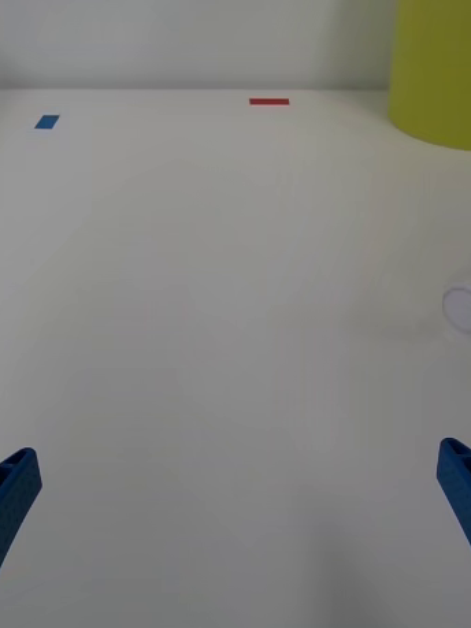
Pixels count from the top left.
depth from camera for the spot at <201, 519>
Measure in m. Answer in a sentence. In this image, the depth of the spot at <201, 519> is roughly 0.25 meters.
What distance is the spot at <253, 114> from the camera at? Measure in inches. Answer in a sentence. Looking through the camera, the spot at <253, 114> is about 23 inches away.
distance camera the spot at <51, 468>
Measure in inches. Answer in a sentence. Along the camera's viewing axis, the spot at <51, 468> is 11 inches out.
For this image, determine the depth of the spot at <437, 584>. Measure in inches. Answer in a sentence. The distance from the camera to the spot at <437, 584> is 9 inches.
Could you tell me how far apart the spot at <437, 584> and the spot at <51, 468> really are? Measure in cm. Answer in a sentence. The spot at <437, 584> and the spot at <51, 468> are 18 centimeters apart.
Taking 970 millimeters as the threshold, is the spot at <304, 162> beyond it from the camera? No.
